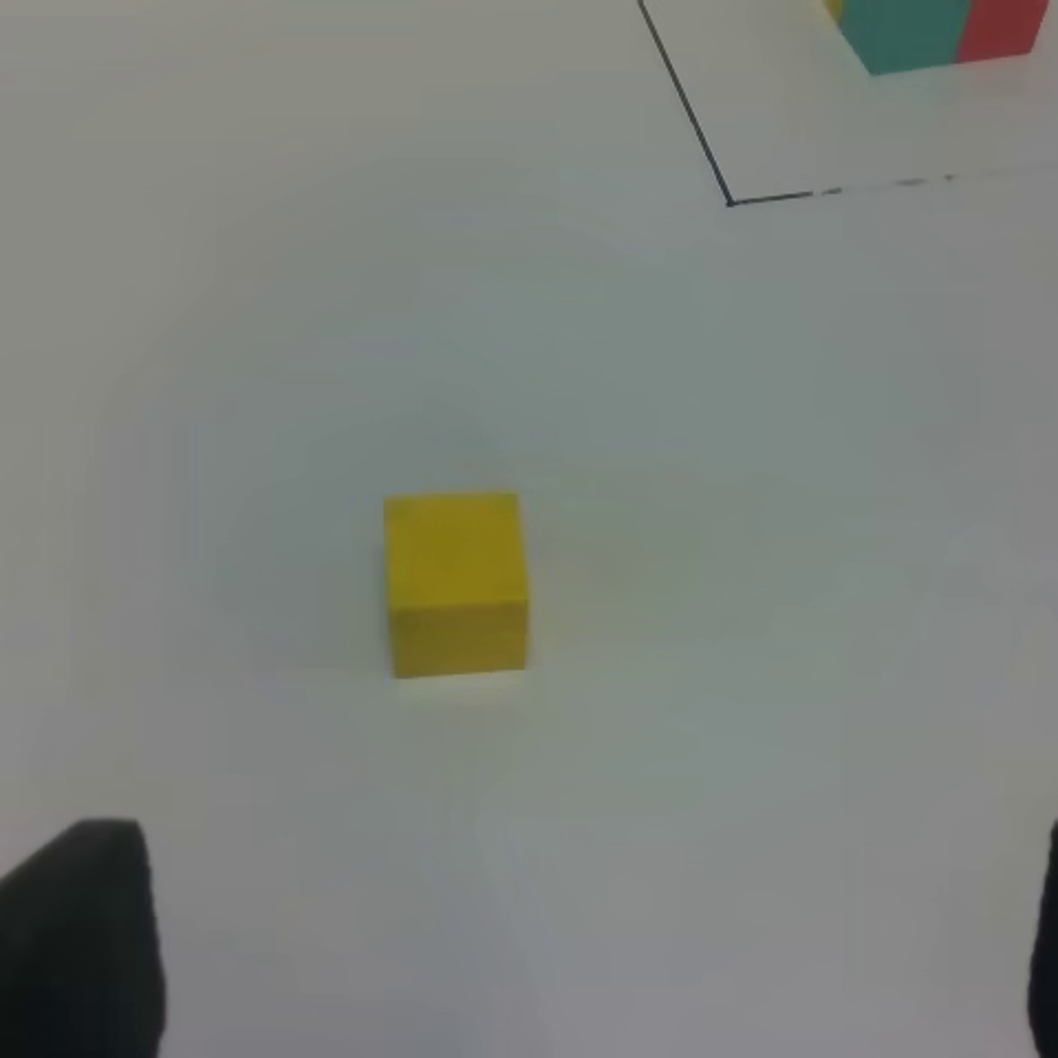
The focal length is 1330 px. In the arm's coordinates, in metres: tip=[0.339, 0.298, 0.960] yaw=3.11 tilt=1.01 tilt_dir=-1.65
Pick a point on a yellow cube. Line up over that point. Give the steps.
Yellow cube: at (459, 596)
Going straight down, the gripper lands: below the image
Gap right in the image ≈ -0.019 m
Gap up in the image ≈ 0.154 m
Image right, in the arm's axes = (cos(yaw), sin(yaw)) = (cos(3.11), sin(3.11)) = (-1.000, 0.032)
Image up, in the arm's axes = (-sin(yaw), cos(yaw)) = (-0.032, -1.000)
Move = gap right × image right + gap up × image up = -0.019 × (-1.000, 0.032) + 0.154 × (-0.032, -1.000) = (0.014, -0.155) m
Target = tip + move = (0.339, 0.298) + (0.014, -0.155) = (0.353, 0.143) m
Length of the move = √(0.014² + (-0.155)²) = 0.156 m
Already lined up (within 0.02 m)? 0.156 ≥ 0.02, so no
